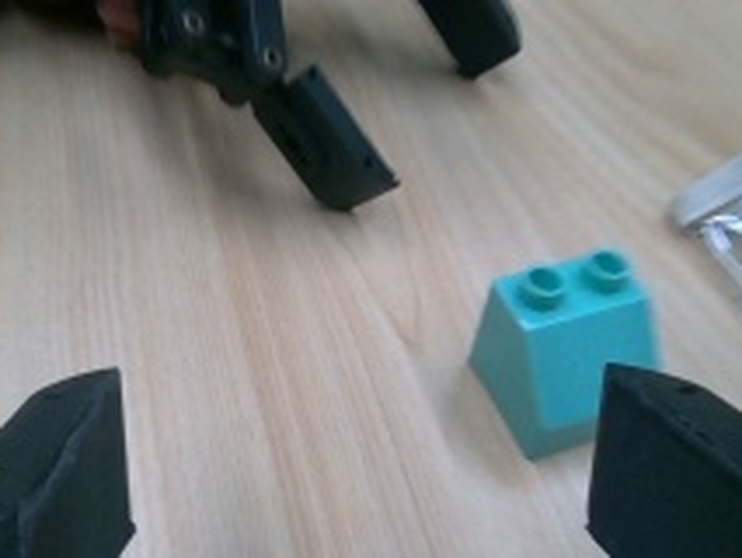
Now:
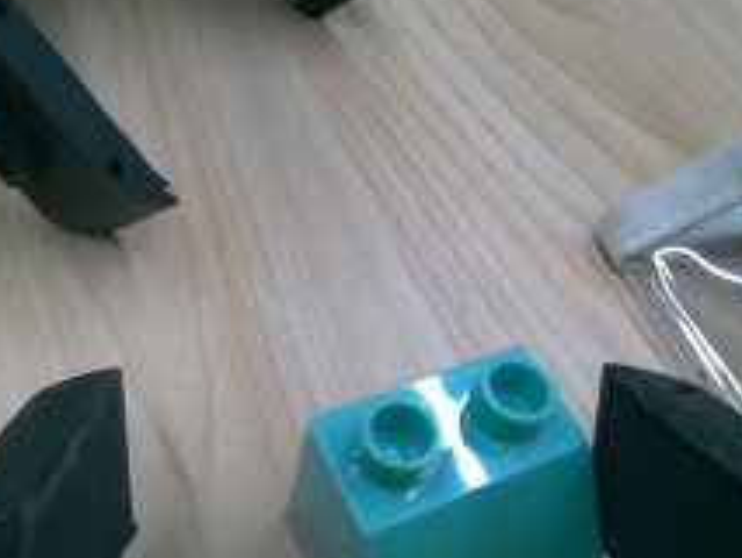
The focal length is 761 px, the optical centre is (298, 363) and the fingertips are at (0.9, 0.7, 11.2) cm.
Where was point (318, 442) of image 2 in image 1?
[499, 290]
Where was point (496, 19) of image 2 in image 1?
[599, 77]
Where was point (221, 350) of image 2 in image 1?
[422, 275]
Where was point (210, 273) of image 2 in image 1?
[412, 234]
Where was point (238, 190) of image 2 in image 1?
[426, 186]
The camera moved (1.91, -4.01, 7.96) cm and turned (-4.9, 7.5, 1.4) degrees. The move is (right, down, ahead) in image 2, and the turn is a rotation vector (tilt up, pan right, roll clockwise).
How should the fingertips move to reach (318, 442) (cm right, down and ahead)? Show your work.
Same point in image 1: (499, 290)
Lens distortion: small
With the camera's turn undone = (499, 290) rotated by (4.9, -7.5, -1.4) degrees = (395, 223)
Shift in y = 223 - 442 = -219 px
Pixels from centre = 223 - 363 = -140 px
Depth = (focal length × move down - pixels from centre × move ahead) / shift = (761 × (-4.01) - (-140) × 7.96) / (-219) = (-3051.61 - (-1114.4)) / (-219) = -1937.21 / (-219) = 8.8 cm
Right of the camera = (x - centre x) × depth / focal length = (318 - 298) × 8.8 / 761 = 0.2 cm
Down from the camera = (y - centre y) × depth / focal length = (442 - 363) × 8.8 / 761 = 0.9 cm
From the fingertips = (right, down, depth) - fingertips = (0.2, 0.9, 8.8) - (0.9, 0.7, 11.2) = (-0.7, 0.2, -2.4) cm
Between the fingers? yes
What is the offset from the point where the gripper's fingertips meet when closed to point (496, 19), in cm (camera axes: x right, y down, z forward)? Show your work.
Same point in image 1: (599, 77)
Lens distortion: small
With the camera's turn undone = (599, 77) rotated by (4.9, -7.5, -1.4) degrees = (490, 8)
Shift in y = 8 - 19 = -11 px
Pixels from centre = 8 - 363 = -355 px
Depth = (focal length × move down - pixels from centre × move ahead) / shift = (761 × (-4.01) - (-355) × 7.96) / (-11) = (-3051.61 - (-2825.8)) / (-11) = -225.81 / (-11) = 20.5 cm
Right of the camera = (x - centre x) × depth / focal length = (496 - 298) × 20.5 / 761 = 5.3 cm
Down from the camera = (y - centre y) × depth / focal length = (19 - 363) × 20.5 / 761 = -9.3 cm
From the fingertips = (right, down, depth) - fingertips = (5.3, -9.3, 20.5) - (0.9, 0.7, 11.2) = (4.4, -10.0, 9.3) cm
Between the fingers? no
